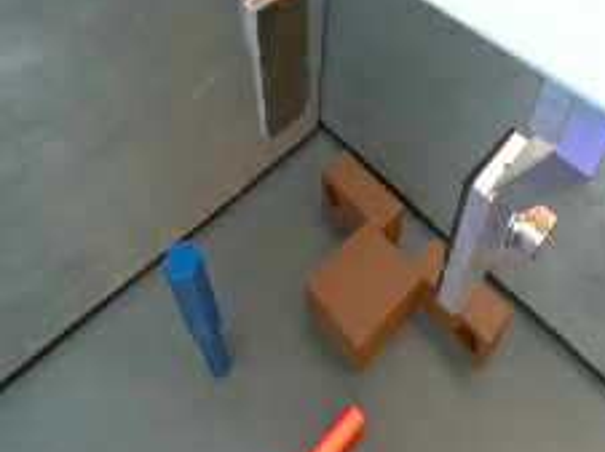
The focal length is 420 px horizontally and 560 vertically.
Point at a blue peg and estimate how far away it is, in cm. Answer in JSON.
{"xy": [199, 306], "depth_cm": 25.0}
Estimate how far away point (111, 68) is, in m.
0.331
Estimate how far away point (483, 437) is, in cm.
29.4
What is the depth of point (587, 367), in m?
0.319
